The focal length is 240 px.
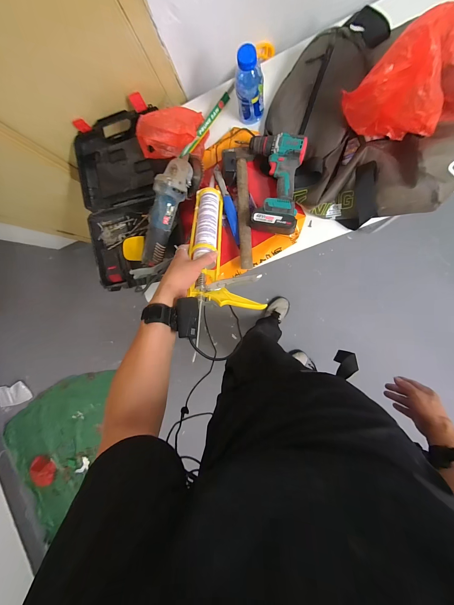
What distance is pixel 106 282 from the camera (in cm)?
71.1

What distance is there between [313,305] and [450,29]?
1.122 meters

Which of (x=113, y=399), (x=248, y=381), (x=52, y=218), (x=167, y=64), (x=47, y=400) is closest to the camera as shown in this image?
(x=113, y=399)

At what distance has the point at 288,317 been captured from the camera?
4.668ft

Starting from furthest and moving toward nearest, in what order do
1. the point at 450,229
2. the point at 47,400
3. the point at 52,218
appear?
1. the point at 47,400
2. the point at 52,218
3. the point at 450,229

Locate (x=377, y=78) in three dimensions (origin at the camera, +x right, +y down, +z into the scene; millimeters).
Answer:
(270, -402, 438)

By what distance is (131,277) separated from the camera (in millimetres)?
693

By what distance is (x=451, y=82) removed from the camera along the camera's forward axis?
0.485m

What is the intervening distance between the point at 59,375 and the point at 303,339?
1829 millimetres

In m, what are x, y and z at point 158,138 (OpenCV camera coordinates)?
(-0.169, -0.404, 0.602)

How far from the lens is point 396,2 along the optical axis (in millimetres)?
610

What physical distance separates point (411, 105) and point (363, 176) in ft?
0.435

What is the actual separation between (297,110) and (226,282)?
19.01 inches

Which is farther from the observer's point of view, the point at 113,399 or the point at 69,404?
the point at 69,404

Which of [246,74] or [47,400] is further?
[47,400]

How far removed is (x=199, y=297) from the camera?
46.2 centimetres

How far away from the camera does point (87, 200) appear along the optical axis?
72.8 cm

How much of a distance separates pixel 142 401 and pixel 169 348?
0.306ft

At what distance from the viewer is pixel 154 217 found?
60.5 cm

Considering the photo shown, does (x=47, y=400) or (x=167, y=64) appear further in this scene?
(x=47, y=400)

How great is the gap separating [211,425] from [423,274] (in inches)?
64.98

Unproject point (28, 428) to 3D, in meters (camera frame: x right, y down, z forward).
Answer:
(-1.387, 0.880, 1.704)

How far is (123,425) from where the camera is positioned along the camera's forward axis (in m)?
0.344
